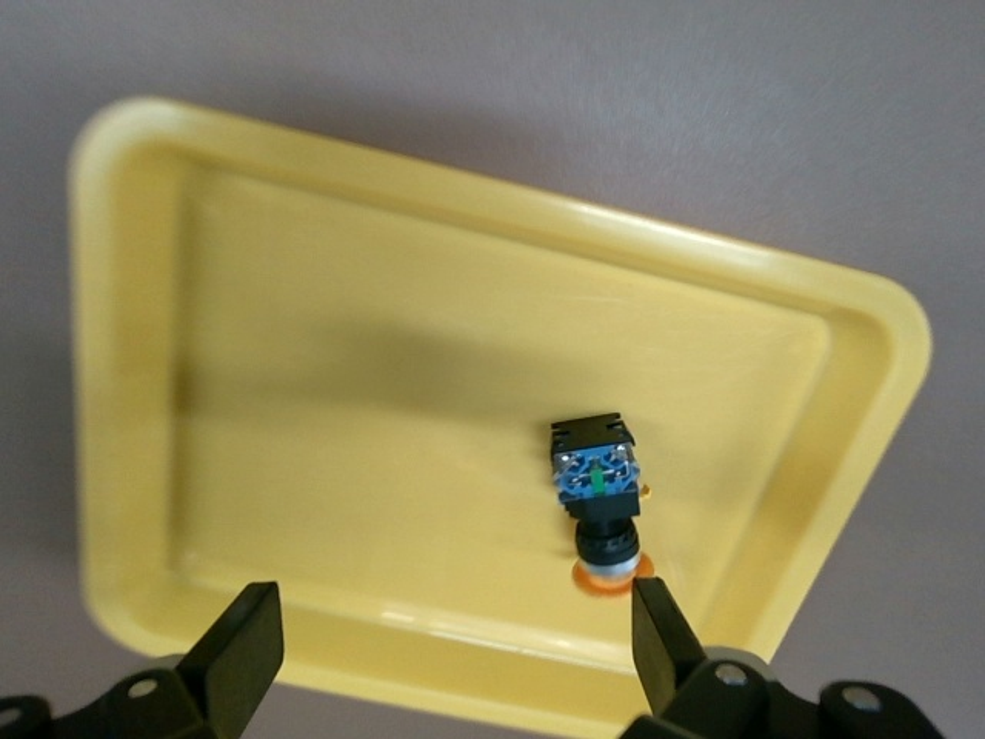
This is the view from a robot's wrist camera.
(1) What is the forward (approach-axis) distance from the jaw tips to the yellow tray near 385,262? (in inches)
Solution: 3.9 in.
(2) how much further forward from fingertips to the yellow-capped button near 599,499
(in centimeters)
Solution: 9.1 cm.
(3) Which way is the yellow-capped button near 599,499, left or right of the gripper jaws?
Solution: Right.
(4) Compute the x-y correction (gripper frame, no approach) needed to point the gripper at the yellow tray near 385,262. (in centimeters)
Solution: 3.5 cm left; 9.5 cm up.
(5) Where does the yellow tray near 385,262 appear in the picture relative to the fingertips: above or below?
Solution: Above.
